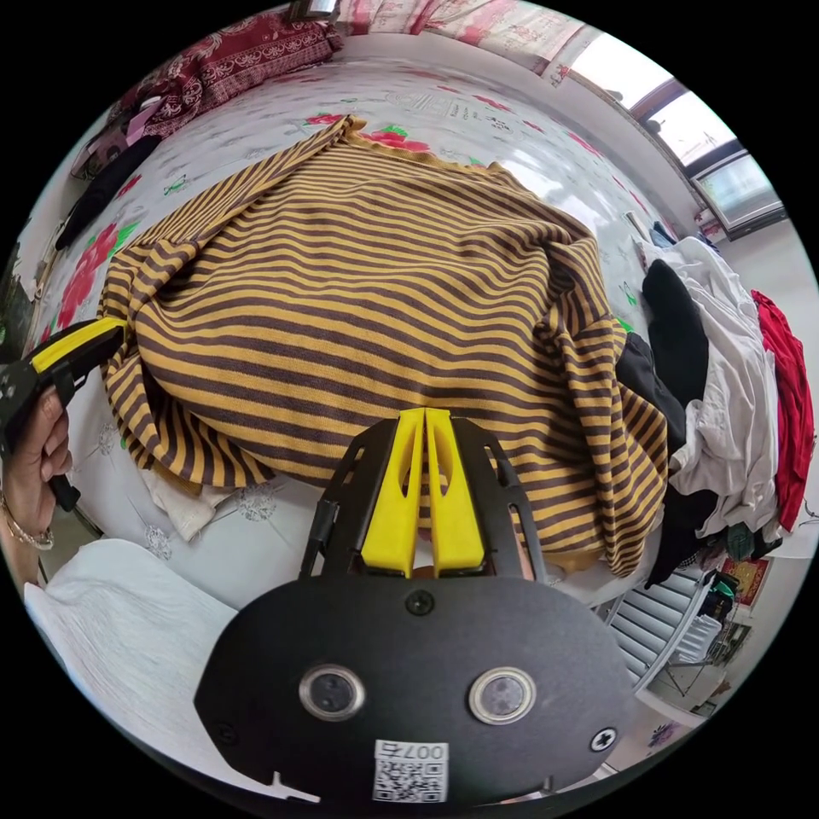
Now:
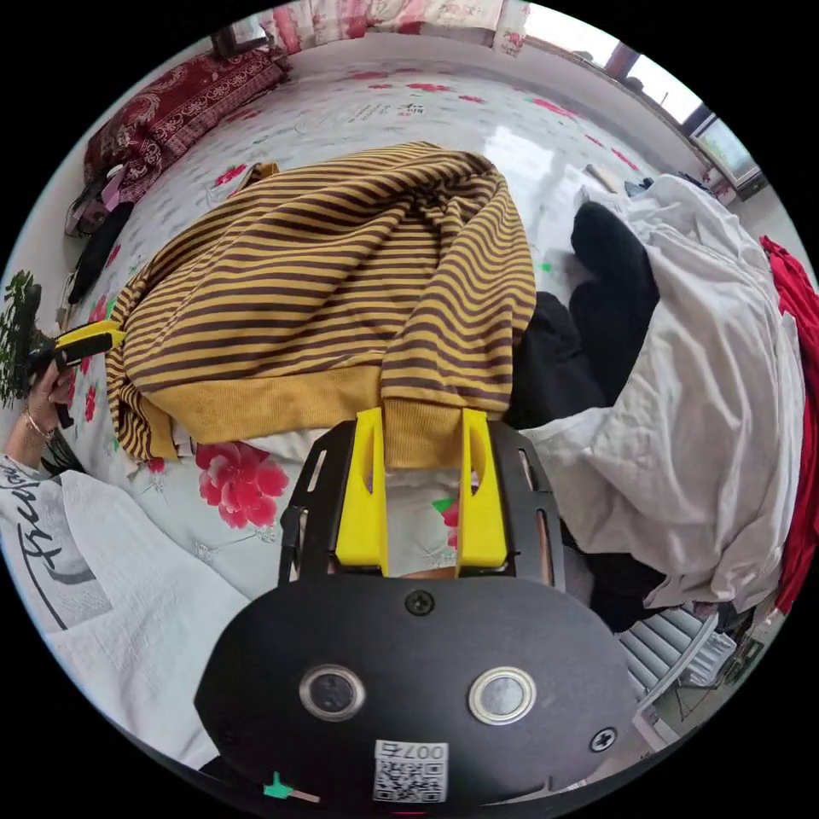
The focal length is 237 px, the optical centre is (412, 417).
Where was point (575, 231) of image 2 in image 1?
[646, 281]
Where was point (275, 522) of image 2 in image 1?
hidden
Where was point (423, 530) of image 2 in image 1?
hidden
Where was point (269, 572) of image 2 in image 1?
hidden
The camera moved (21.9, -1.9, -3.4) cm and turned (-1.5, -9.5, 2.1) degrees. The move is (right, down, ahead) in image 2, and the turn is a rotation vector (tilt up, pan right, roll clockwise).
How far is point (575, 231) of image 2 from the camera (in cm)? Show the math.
In image 1: (646, 281)
Lens distortion: too large to triangulate
Estimated depth ≈ 19.9 cm
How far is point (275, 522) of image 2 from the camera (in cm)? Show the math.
In image 1: hidden, so can't triangulate
Estimated depth ≈ 19.5 cm
